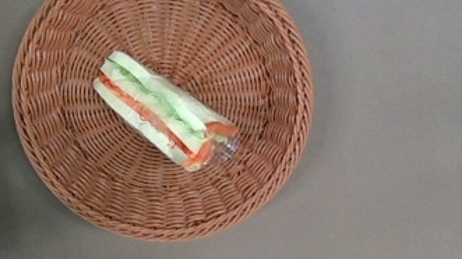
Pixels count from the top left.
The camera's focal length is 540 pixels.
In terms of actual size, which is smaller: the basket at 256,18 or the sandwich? the sandwich
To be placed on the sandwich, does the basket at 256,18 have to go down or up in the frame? down
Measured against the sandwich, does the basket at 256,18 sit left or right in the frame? right
